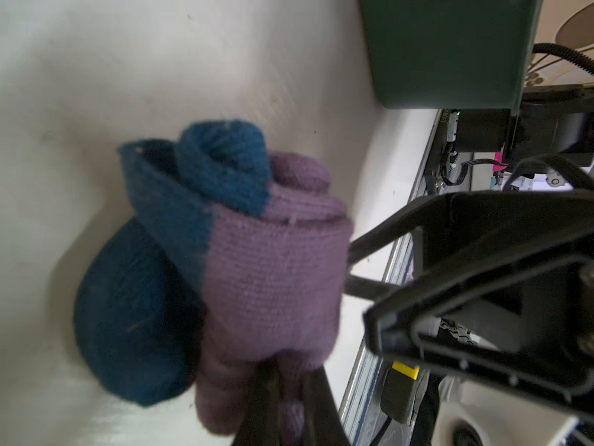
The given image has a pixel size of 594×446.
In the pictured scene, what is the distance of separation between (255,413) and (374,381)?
0.294 meters

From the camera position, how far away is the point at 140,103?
71 mm

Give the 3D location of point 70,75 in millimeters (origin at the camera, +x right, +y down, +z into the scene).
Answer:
(-55, -34, 59)

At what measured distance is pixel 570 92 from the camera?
29.0 cm

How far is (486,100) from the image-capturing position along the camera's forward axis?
0.149 meters

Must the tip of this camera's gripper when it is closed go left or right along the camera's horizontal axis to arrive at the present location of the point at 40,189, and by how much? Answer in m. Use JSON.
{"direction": "left", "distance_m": 0.059}

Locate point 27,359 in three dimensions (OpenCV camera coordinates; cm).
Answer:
(-7.2, 3.4, 6.4)

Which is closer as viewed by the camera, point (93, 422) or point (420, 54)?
point (93, 422)

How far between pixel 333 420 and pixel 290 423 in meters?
0.017

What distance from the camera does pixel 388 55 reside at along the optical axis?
0.162 m

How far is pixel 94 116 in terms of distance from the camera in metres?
0.064

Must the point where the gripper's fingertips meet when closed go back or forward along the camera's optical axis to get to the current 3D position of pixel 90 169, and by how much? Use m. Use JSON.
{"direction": "back", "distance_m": 0.029}

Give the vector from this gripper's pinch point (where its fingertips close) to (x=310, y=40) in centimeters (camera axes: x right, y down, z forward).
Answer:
(0.9, -13.5, 2.8)

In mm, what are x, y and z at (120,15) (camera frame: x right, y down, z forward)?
(-46, -51, 64)

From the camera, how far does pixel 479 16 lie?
0.413ft

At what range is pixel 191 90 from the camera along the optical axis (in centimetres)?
8.1

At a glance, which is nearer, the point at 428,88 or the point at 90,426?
the point at 90,426

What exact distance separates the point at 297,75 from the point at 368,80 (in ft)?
0.272

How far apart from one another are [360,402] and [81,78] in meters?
0.338

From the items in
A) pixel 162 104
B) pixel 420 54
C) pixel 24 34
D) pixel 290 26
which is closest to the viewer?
pixel 24 34

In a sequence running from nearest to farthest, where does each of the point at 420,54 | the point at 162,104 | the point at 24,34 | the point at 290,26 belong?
1. the point at 24,34
2. the point at 162,104
3. the point at 290,26
4. the point at 420,54

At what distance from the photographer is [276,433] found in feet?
0.202

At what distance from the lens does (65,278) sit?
6.7 centimetres

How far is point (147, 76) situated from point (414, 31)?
0.149m

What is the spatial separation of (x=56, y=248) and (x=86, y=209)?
0.011 metres

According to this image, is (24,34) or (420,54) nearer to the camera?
(24,34)

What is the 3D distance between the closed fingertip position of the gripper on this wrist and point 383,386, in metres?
0.286
